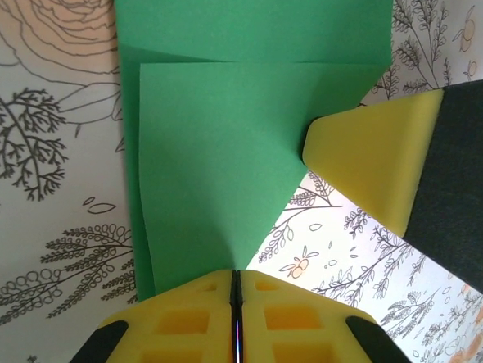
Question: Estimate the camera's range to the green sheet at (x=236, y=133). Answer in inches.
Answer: 3.5 in

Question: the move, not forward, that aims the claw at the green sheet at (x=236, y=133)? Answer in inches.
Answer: 0.0 in left, 1.6 in up

